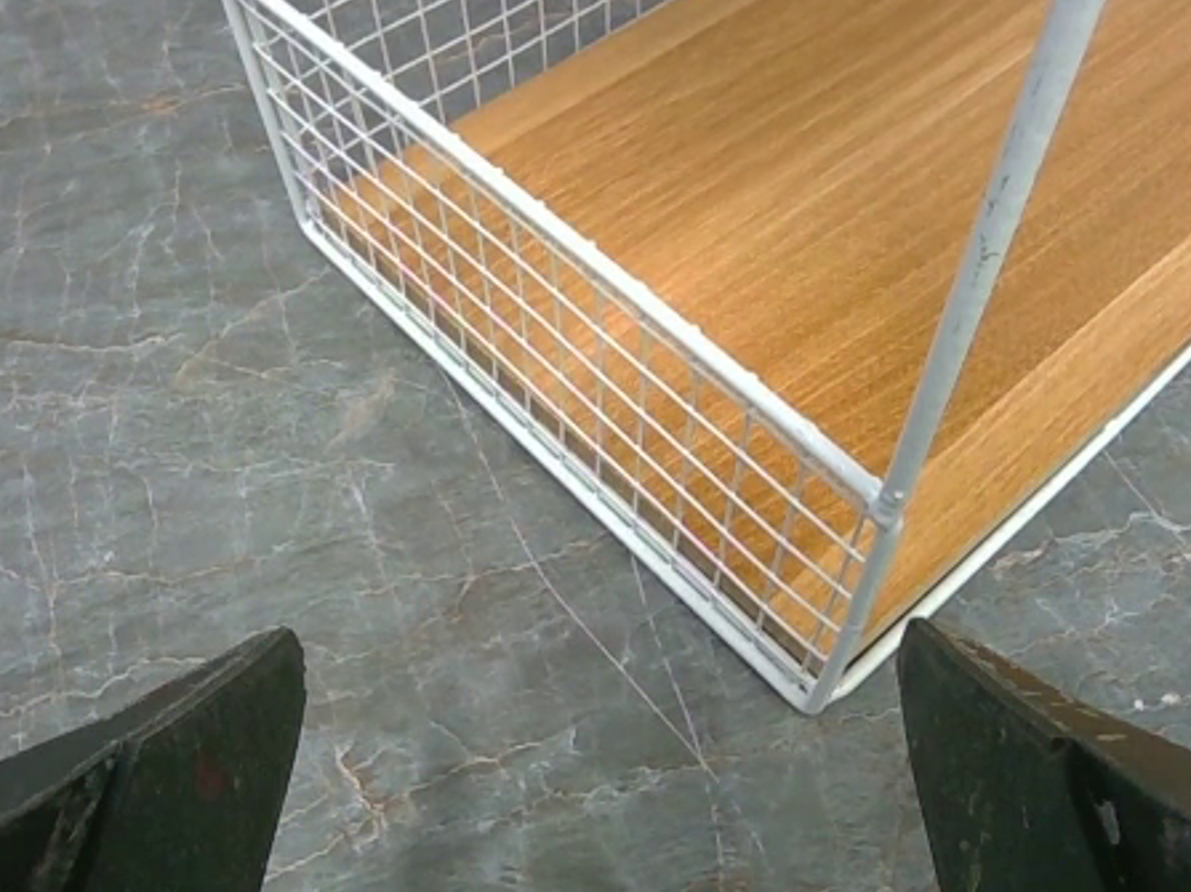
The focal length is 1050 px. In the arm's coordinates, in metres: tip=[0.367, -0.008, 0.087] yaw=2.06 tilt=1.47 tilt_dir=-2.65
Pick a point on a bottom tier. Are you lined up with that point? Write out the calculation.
Bottom tier: at (776, 145)
Where the gripper would land if lowered straight down: (615, 819)
Error right in the image ≈ 0.047 m
Error up in the image ≈ 0.186 m
Image right, in the arm's axes = (cos(yaw), sin(yaw)) = (cos(2.06), sin(2.06)) = (-0.470, 0.883)
Image up, in the arm's axes = (-sin(yaw), cos(yaw)) = (-0.883, -0.470)
Move = error right × image right + error up × image up = 0.047 × (-0.470, 0.883) + 0.186 × (-0.883, -0.470) = (-0.186, -0.046) m
Target = tip + move = (0.367, -0.008) + (-0.186, -0.046) = (0.181, -0.054) m
Length of the move = √((-0.186)² + (-0.046)²) = 0.192 m
Lined up (within 0.02 m)? 0.192 ≥ 0.02, so no
